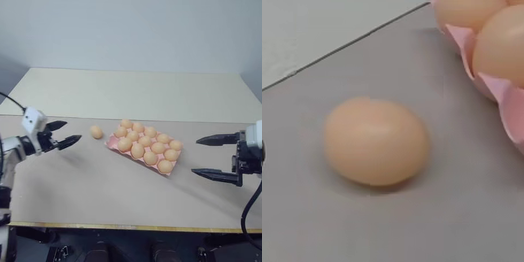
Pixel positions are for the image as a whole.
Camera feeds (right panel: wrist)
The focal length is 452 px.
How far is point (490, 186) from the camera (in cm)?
20.3
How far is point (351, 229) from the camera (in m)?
0.19
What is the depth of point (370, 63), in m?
0.27
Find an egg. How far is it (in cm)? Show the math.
Position in the image: (376, 142)
Endpoints: (323, 141), (430, 141)
Span in the image = 430 - 323 = 107 px
Physical span ≈ 4.7 cm
Distance from the camera = focal length * physical span / span in the image = 452 * 4.7 / 107 = 19.9 cm
